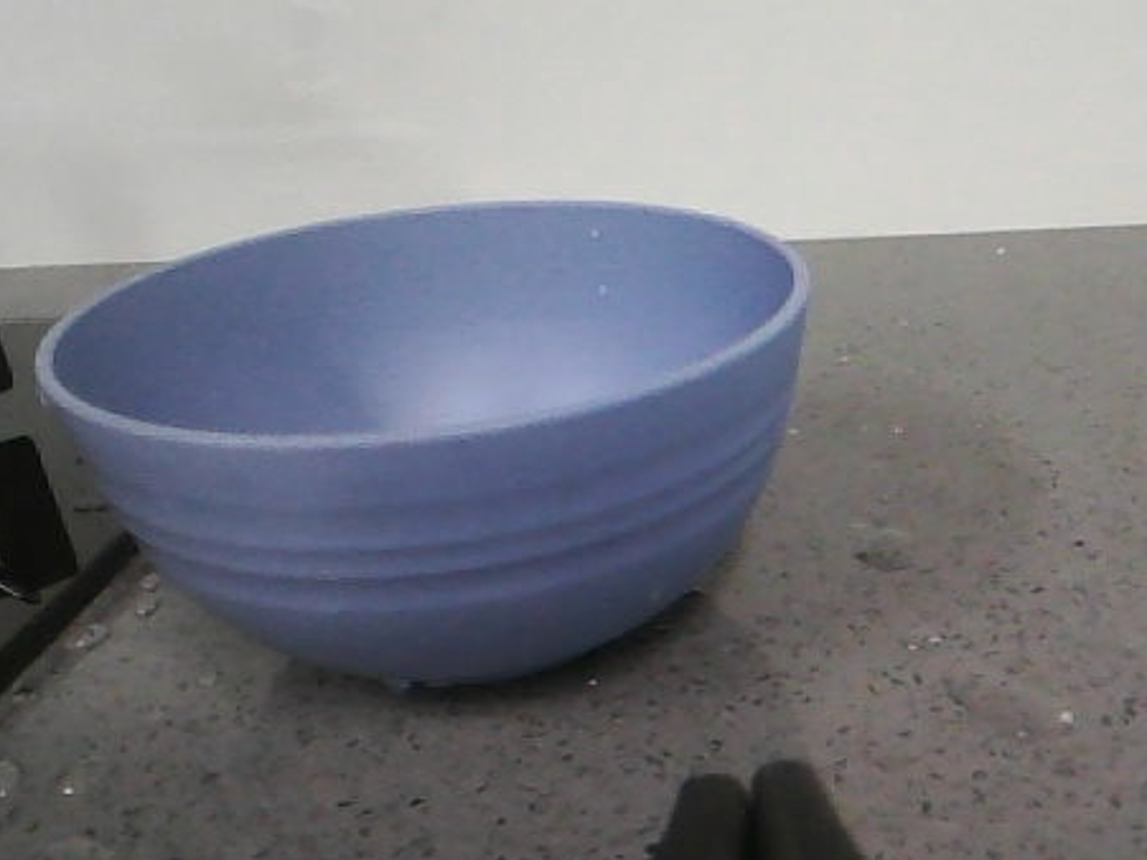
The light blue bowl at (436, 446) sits 18.8 cm from the camera.
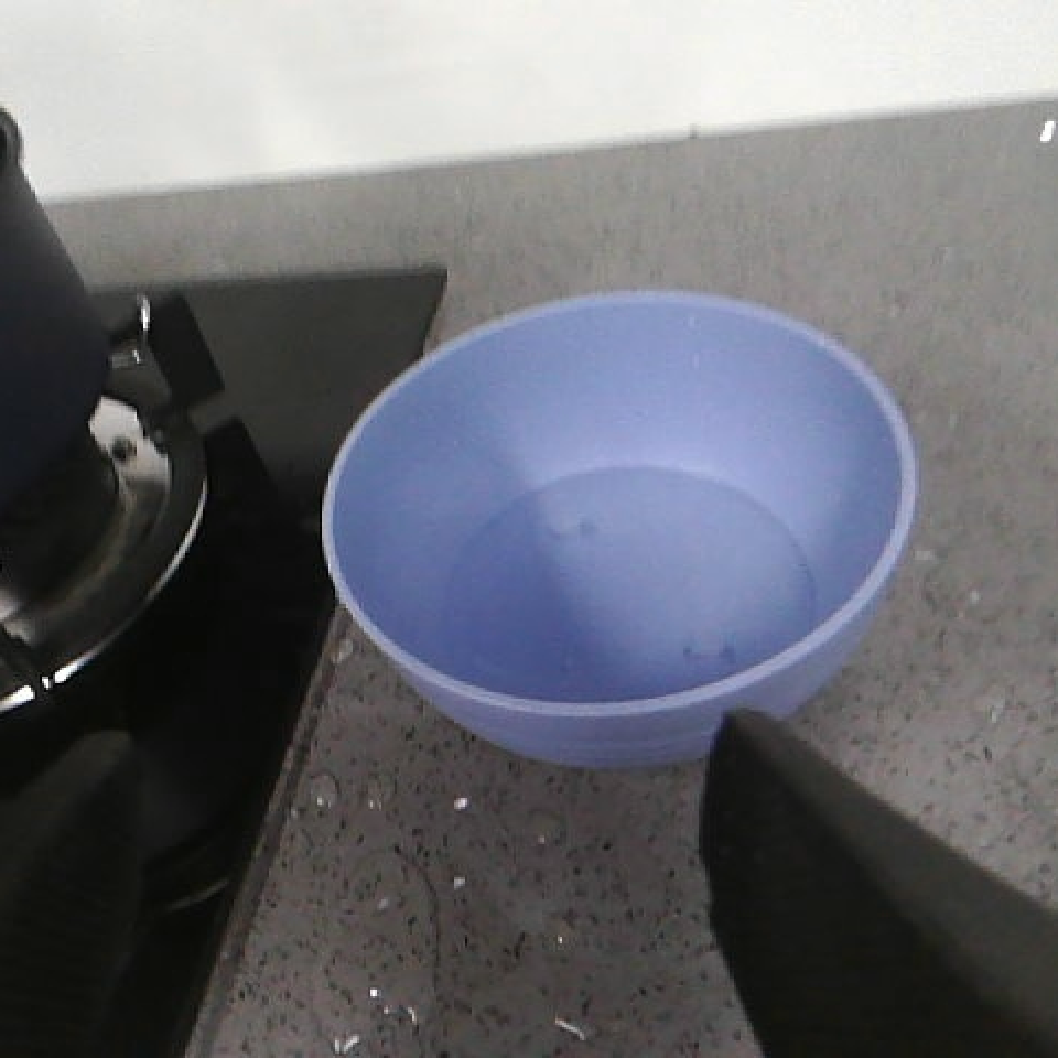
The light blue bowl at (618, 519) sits 34.1 cm from the camera.
